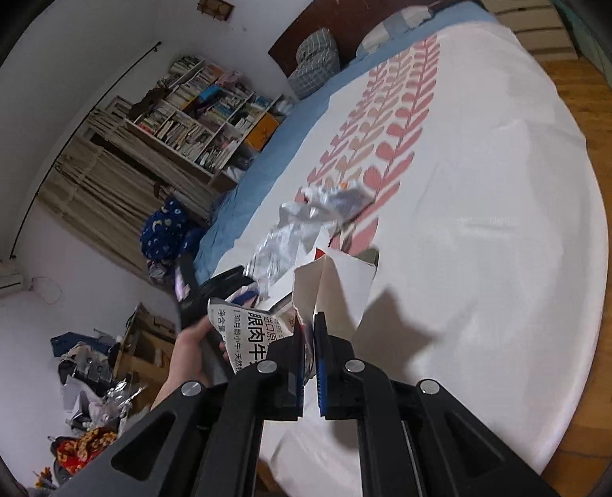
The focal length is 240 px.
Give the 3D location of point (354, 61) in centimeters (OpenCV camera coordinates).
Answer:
(34.0, -134.4, 134.0)

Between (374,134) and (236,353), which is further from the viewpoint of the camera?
(374,134)

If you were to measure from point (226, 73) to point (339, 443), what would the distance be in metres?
3.158

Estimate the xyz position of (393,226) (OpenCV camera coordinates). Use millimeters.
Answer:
(93, -23, 246)

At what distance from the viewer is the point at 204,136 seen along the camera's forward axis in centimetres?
217.0

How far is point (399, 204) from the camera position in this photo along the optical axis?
262 mm

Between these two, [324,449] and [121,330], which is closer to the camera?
[324,449]

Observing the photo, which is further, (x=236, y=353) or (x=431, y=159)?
(x=431, y=159)

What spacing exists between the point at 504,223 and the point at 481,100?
0.235m

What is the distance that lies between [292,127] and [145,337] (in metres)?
1.970

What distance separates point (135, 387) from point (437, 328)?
1621mm

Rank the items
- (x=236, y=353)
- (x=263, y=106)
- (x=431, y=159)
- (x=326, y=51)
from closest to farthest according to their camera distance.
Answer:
(x=236, y=353)
(x=431, y=159)
(x=326, y=51)
(x=263, y=106)

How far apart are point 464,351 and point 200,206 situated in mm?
2519

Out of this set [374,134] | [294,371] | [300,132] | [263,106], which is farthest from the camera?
[263,106]

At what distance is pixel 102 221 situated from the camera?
1.791 meters

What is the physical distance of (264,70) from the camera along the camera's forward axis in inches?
82.54

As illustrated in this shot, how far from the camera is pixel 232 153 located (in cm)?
214.7

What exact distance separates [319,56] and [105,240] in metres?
2.533

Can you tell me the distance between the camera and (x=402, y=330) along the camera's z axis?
0.168 m

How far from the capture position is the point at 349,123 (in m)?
0.620

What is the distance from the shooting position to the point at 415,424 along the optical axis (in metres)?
0.053

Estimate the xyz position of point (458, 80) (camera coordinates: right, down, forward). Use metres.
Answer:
(0.278, -0.314, 0.301)

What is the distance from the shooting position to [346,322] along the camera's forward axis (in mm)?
129
